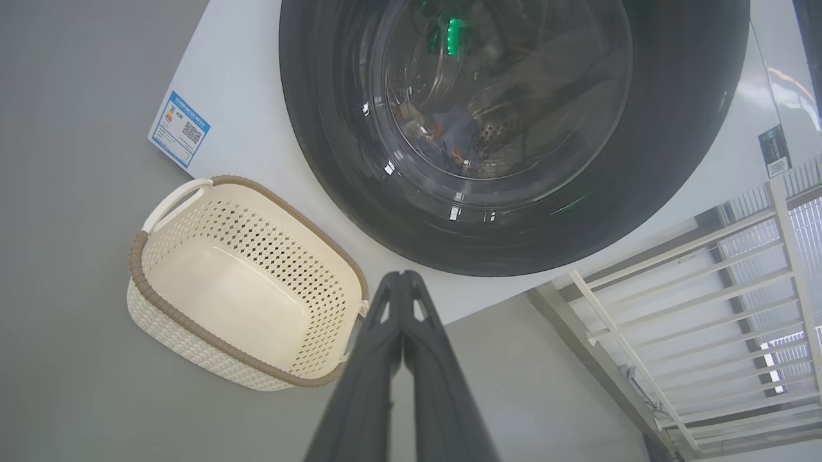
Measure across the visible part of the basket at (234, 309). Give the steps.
Real size ≈ 23.8 cm
Opposite edges: (199, 365), (298, 212)
Size in pixels = sqrt((298 - 199)^2 + (365 - 212)^2) = 182 px
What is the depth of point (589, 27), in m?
0.312
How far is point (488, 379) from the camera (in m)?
0.891
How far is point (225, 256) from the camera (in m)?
0.513
